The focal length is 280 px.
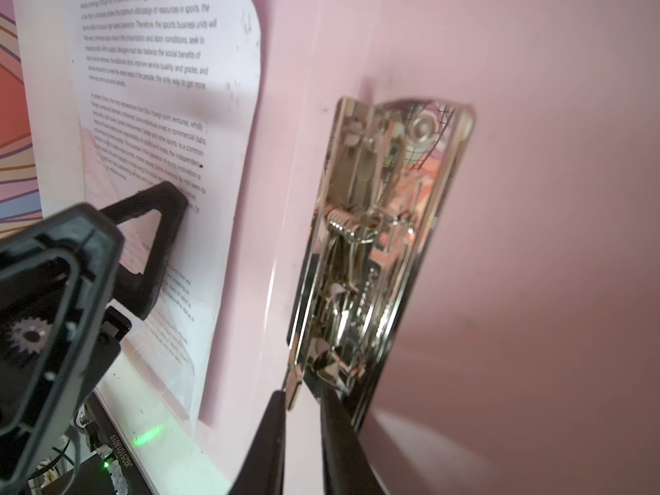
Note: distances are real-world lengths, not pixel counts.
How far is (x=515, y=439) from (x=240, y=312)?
11.0cm

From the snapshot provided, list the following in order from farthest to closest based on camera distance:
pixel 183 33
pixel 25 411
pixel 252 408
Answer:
1. pixel 252 408
2. pixel 183 33
3. pixel 25 411

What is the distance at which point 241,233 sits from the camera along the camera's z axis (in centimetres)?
12.3

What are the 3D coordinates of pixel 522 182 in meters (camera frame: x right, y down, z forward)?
(0.043, -0.014, 0.068)

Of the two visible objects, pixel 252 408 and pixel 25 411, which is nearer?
pixel 25 411

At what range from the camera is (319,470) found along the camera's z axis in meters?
0.123

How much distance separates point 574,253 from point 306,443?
0.119 meters

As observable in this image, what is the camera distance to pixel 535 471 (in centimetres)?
8.0

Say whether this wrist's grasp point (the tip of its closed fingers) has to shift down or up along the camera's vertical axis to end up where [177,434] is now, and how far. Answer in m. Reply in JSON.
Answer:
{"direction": "down", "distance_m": 0.085}

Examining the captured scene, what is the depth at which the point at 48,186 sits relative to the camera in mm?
299

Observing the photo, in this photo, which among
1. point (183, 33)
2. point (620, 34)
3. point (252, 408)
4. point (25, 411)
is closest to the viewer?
point (620, 34)

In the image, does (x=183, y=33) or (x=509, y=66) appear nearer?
(x=509, y=66)

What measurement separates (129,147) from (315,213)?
0.156 metres

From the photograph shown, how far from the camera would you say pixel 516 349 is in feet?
0.251

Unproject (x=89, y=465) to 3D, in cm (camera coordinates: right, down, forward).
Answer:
(-25.4, 21.6, 26.6)

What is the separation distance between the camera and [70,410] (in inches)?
3.57

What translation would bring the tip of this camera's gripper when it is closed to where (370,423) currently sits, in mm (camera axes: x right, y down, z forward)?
(26, 11, 11)

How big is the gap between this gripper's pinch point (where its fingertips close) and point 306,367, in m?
0.015

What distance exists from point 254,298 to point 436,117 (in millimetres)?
97

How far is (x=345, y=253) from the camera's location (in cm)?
9.2

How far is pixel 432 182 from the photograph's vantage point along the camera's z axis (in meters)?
0.077

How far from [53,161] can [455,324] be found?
1.323ft

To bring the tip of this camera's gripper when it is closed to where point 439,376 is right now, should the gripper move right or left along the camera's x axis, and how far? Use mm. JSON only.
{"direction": "right", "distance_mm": 44}

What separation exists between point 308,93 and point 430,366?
9.2 cm

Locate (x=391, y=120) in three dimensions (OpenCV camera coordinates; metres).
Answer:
(0.016, -0.033, 0.079)

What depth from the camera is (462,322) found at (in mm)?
82

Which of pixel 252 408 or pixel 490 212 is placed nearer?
pixel 490 212
